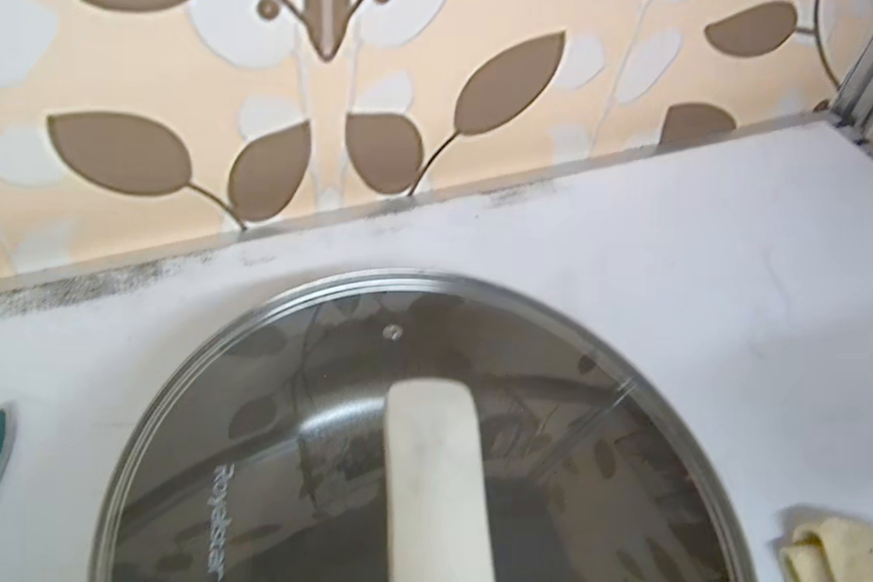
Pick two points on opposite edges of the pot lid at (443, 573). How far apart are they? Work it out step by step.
Physical span ~ 31.2 cm
Opposite edges: (92, 573), (750, 573)
Span in pixels = 750 - 92 = 658 px
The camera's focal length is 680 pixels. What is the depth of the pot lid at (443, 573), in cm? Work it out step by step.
Depth = focal length * physical span / span in pixels = 680 * 31.2 / 658 = 32.2 cm
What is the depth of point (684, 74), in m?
0.655
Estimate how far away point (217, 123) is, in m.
0.540
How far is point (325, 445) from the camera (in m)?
0.415
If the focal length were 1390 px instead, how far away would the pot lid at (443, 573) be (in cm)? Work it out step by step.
Depth = focal length * physical span / span in pixels = 1390 * 31.2 / 658 = 65.9 cm
